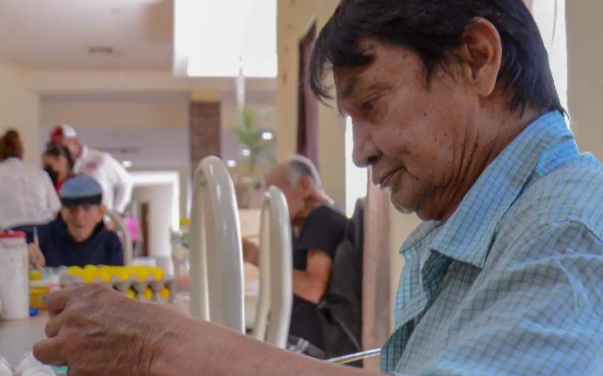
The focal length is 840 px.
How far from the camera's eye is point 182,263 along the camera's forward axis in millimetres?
6462

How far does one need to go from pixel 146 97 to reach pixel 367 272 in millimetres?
9813

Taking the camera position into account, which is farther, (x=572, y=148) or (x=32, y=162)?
(x=32, y=162)

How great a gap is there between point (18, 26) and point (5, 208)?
15.7ft

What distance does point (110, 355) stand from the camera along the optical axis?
2.49 feet

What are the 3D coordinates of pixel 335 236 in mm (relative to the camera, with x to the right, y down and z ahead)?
(148, 216, 3765)

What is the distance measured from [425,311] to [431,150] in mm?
171

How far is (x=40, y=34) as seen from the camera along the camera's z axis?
33.1 feet

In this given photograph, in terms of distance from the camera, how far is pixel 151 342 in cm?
73

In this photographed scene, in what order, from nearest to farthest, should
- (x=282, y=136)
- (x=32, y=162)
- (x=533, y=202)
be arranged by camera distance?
(x=533, y=202), (x=282, y=136), (x=32, y=162)

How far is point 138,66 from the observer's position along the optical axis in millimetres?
12083

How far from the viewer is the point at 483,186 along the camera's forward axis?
0.84 m

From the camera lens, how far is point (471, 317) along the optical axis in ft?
2.40

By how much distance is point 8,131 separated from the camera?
225 inches

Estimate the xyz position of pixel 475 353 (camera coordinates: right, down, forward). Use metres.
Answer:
(0.13, 0.12, 0.63)

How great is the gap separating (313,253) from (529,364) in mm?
3073

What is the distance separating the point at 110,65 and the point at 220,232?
11276 mm

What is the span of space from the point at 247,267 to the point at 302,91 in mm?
1293

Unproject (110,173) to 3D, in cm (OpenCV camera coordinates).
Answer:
(-166, -12, 719)

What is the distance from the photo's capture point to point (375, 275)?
3.64m

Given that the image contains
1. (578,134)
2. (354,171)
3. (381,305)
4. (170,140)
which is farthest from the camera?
(170,140)

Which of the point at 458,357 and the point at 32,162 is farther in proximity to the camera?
the point at 32,162

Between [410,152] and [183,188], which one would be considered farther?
[183,188]
